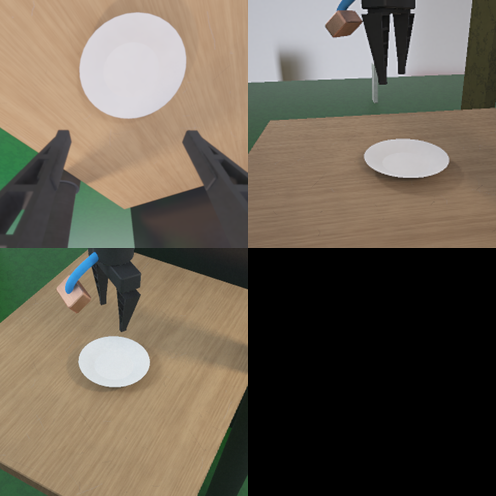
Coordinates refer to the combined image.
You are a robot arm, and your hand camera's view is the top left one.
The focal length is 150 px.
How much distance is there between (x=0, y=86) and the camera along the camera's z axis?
0.233m

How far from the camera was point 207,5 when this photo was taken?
19.7 cm

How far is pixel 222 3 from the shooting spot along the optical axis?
0.646ft

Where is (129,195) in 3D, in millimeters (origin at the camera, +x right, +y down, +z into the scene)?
(17, 233, 500)

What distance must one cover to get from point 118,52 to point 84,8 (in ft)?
0.217

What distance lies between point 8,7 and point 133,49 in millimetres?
163

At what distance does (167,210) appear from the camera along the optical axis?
0.561 m

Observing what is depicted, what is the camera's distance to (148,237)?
534 millimetres

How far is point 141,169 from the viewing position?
41.1 centimetres

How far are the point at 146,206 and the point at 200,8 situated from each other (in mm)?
623

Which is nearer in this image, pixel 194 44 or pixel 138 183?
pixel 194 44

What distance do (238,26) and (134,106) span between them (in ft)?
0.576

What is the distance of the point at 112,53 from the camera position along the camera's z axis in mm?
217

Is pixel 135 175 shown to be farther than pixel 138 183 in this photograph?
No

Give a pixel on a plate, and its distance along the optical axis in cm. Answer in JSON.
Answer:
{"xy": [132, 65], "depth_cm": 23.0}

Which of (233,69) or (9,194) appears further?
(233,69)

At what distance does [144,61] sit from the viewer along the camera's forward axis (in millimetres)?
228

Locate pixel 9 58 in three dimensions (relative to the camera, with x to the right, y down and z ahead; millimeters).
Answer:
(-166, -96, 209)
